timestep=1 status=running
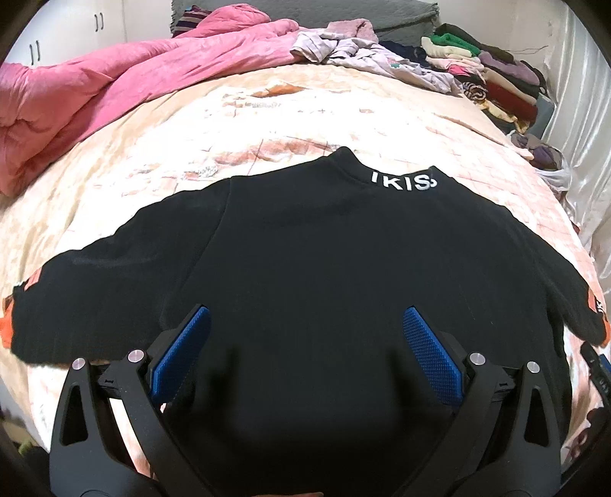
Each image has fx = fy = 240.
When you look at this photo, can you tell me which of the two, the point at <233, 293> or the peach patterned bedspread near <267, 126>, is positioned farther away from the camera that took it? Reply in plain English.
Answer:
The peach patterned bedspread near <267, 126>, it's more distant.
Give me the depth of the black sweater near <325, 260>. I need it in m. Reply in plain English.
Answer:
About 0.180 meters from the camera.
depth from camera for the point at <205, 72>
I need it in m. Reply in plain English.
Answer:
0.528 meters, roughly.
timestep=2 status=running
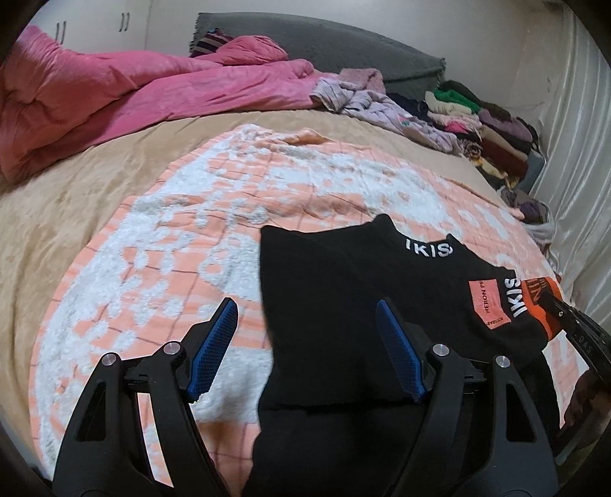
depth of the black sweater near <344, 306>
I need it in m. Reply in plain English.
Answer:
Looks like 0.183 meters.
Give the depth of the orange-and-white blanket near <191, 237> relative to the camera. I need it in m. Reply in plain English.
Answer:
I'd say 0.228 meters.
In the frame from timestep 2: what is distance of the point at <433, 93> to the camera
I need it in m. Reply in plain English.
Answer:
1.443 meters, roughly.
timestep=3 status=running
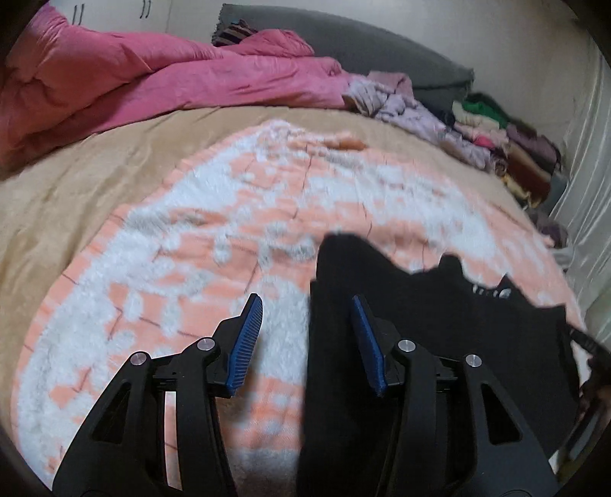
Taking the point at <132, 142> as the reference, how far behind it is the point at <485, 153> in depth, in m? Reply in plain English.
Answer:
That's about 0.401 meters.
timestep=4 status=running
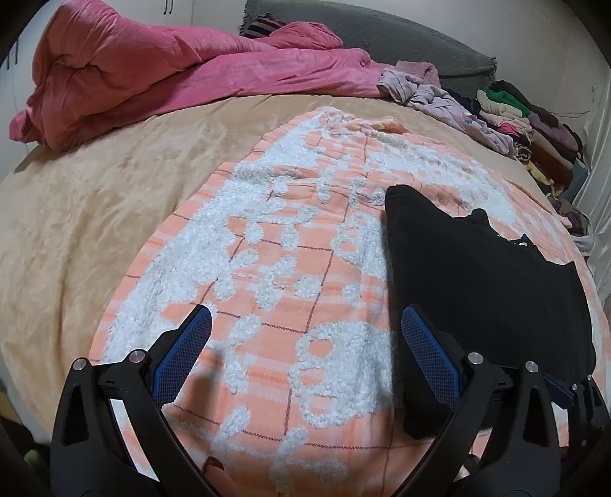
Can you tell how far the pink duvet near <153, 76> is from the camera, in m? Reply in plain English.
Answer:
About 0.369 meters from the camera.
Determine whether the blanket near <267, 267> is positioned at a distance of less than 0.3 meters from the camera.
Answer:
Yes.
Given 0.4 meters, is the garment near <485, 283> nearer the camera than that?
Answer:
Yes.
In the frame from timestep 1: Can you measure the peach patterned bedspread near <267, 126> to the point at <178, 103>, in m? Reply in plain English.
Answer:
~0.322 meters
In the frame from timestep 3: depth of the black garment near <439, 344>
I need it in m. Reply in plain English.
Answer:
Somewhere near 0.133 meters.
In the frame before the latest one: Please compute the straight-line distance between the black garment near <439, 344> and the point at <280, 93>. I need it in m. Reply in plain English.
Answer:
They're about 0.680 meters apart.
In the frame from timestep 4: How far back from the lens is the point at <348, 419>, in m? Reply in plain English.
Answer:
It's 0.108 meters away.
